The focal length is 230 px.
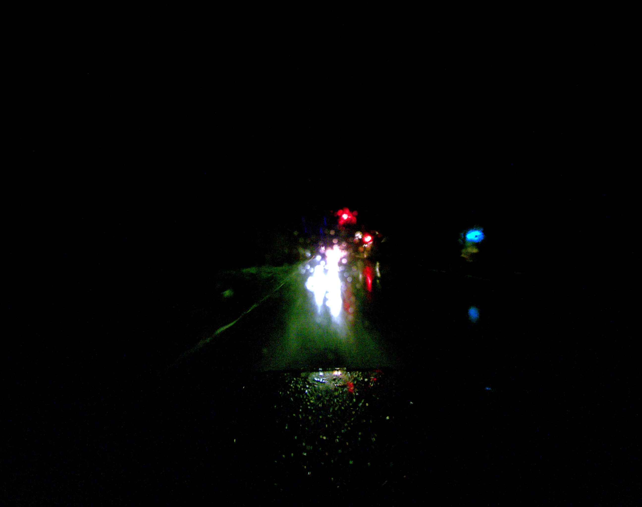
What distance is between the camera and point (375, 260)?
2815cm

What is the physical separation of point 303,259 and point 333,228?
2157 cm

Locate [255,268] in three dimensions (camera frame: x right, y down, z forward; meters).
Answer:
(-6.31, 1.22, 21.33)

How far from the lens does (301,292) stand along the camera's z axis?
9.31 meters

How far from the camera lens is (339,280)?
1229cm

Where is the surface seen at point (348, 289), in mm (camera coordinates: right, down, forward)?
(1091, 1419, 9522)

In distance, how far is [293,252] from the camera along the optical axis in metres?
30.6

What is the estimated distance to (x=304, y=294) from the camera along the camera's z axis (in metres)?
8.93

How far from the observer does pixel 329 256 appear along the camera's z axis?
2509 cm

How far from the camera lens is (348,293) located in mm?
8682

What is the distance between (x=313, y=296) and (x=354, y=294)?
1.54 metres

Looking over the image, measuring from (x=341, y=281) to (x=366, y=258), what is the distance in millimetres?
21228

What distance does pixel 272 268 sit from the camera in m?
21.5

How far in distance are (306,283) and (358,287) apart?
2802mm

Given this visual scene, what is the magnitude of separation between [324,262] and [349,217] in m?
13.8

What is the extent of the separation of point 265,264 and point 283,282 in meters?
13.1

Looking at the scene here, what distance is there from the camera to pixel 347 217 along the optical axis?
3507 centimetres

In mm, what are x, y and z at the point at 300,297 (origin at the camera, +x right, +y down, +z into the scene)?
(-805, 1527, 8300)
